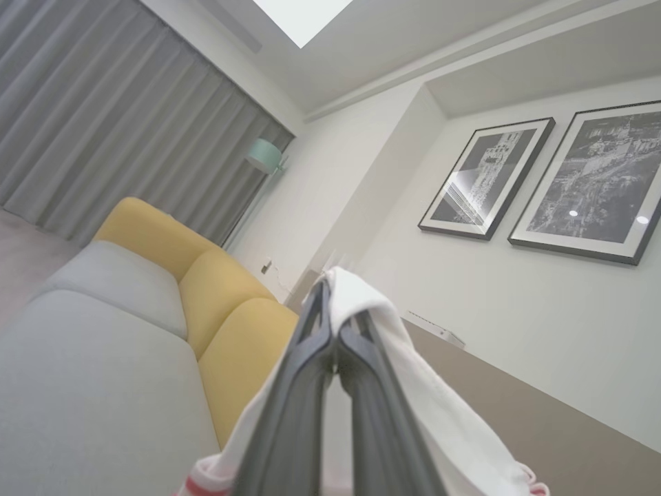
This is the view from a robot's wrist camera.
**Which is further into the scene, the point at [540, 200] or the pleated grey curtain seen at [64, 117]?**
the pleated grey curtain seen at [64, 117]

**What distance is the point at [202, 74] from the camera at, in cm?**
319.0 cm

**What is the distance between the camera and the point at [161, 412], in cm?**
77.4 cm

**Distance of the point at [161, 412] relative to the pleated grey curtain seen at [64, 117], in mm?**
3051 mm

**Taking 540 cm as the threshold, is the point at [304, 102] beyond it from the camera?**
no

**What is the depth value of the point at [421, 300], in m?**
1.463 m

